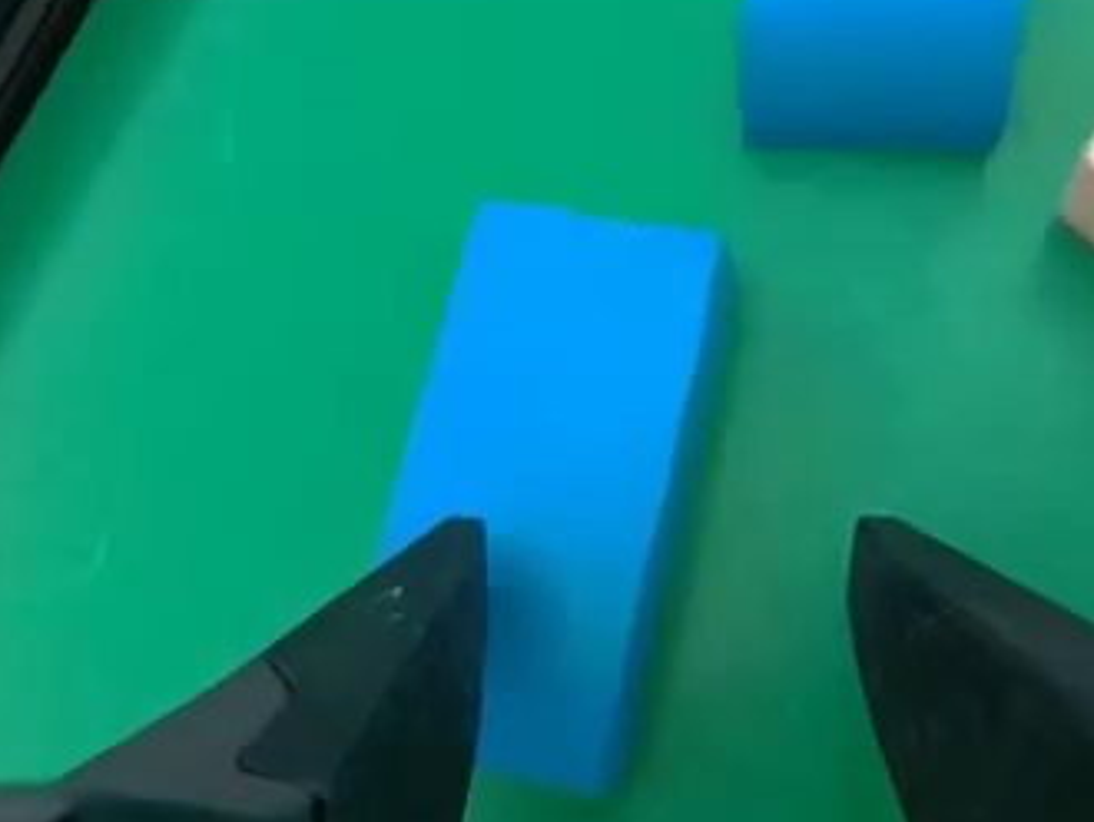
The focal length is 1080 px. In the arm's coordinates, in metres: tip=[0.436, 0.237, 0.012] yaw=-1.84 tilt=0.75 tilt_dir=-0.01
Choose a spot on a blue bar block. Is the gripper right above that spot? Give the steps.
Blue bar block: at (568, 475)
Spot straight below the gripper: (675, 582)
Offset right in the picture ≈ -0.009 m
Offset up in the picture ≈ 0.011 m
Picture right, in the arm's axes = (cos(yaw), sin(yaw)) = (cos(-1.84), sin(-1.84)) = (-0.266, -0.964)
Picture up, in the arm's axes = (-sin(yaw), cos(yaw)) = (0.964, -0.266)
Move = offset right × picture right + offset up × picture up = -0.009 × (-0.266, -0.964) + 0.011 × (0.964, -0.266) = (0.013, 0.006) m
Target = tip + move = (0.436, 0.237) + (0.013, 0.006) = (0.449, 0.243) m
Distance to move = √(0.013² + 0.006²) = 0.014 m
Lined up (within 0.02 m)? 0.014 < 0.02, so yes
